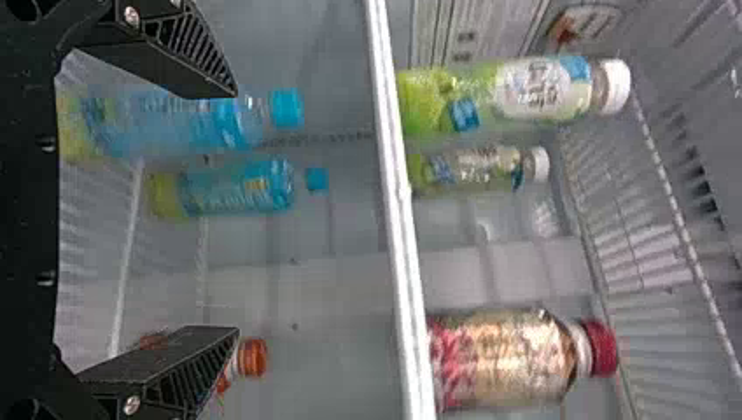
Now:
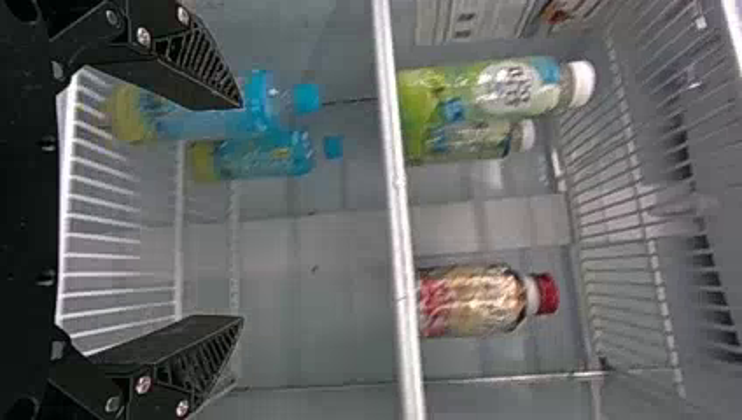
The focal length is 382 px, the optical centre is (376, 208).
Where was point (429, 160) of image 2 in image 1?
[431, 192]
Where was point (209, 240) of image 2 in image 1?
[170, 293]
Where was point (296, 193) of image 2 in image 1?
[276, 238]
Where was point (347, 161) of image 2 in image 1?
[333, 201]
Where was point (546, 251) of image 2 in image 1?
[565, 302]
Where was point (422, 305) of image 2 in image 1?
[436, 364]
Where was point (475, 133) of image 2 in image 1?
[482, 161]
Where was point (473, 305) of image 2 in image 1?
[506, 363]
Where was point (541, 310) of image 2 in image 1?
[596, 370]
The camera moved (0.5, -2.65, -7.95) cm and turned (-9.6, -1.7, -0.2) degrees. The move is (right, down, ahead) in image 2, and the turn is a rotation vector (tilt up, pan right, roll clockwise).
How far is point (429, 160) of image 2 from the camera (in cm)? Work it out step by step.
Match in image 1: (431, 192)
Lens distortion: small
Without the rotation = (431, 192) rotated by (9.6, 1.7, 0.2) degrees = (444, 127)
Disparity in y = 127 − 160 = -33 px
Pixels from centre = 127 − 208 = -81 px
Depth = (focal length × move down − pixels from centre × move ahead) / disparity = (382 × (-2.65) − (-81) × (-7.95)) / (-33) = (-1012.3 − 643.95) / (-33) = -1656.25 / (-33) = 50.2 cm
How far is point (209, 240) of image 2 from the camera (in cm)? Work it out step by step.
Match in image 1: (170, 293)
Lens distortion: small
Without the rotation = (170, 293) rotated by (9.6, 1.7, 0.2) degrees = (189, 226)
Disparity in x = 189 − 209 = -20 px
Pixels from centre = 189 − 376 = -187 px
Depth = (focal length × move right − pixels from centre × move ahead) / disparity = (382 × 0.5 − (-187) × (-7.95)) / (-20) = (191 − 1486.65) / (-20) = -1295.65 / (-20) = 64.8 cm
